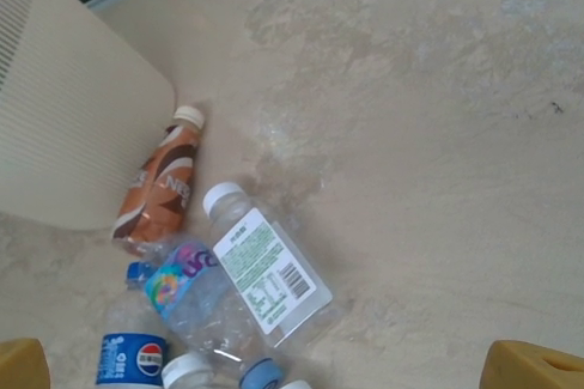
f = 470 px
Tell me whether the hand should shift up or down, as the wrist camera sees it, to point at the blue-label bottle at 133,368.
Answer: down
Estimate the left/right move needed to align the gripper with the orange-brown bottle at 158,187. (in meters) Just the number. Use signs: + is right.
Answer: -0.103
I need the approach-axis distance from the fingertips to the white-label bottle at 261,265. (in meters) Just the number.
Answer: 0.235
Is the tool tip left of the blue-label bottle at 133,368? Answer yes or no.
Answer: no
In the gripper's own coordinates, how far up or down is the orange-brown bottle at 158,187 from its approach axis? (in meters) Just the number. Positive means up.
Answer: -0.128
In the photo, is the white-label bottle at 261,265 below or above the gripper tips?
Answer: above
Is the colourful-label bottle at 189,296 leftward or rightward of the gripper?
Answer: left
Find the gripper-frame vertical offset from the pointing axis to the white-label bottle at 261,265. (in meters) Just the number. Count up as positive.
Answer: -0.144
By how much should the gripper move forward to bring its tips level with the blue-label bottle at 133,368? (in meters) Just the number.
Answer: 0.216
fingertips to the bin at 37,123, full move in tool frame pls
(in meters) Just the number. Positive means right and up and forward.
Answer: [-0.196, -0.056, 0.315]
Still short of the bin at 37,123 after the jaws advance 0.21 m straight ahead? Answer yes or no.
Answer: yes
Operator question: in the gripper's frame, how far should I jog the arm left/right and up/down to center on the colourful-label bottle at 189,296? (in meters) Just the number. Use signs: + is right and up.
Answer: [-0.062, -0.179]
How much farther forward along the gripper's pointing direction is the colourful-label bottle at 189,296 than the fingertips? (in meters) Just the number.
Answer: 0.239
